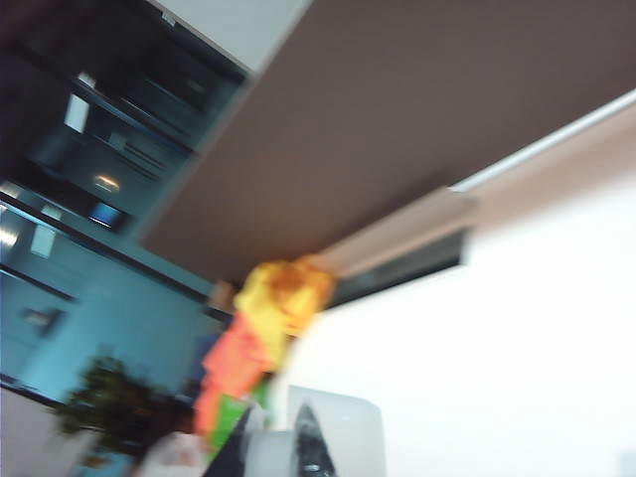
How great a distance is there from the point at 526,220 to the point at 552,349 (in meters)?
0.17

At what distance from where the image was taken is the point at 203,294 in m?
3.16

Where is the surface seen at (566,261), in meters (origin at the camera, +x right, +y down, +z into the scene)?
(0.241, 0.025, 0.451)

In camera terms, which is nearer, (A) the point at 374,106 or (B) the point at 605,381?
(B) the point at 605,381

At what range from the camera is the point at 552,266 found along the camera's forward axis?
0.46 metres

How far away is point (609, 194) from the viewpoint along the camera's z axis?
45.0 centimetres

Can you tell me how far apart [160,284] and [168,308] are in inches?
6.96

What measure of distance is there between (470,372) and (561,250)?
0.514ft

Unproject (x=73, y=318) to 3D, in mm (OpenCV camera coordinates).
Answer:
(-1560, 507, 2827)

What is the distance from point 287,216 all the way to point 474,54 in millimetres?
438

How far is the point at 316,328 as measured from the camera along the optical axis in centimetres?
82.4

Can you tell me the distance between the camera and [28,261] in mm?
4096

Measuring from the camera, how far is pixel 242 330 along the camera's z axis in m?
0.89

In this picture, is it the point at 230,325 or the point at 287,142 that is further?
the point at 230,325

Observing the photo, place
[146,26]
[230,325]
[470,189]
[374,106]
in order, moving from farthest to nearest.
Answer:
[146,26] > [230,325] > [470,189] > [374,106]

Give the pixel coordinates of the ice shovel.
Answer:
(343, 432)

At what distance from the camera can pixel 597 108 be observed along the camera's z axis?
49.7 cm

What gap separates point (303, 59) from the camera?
0.53 m
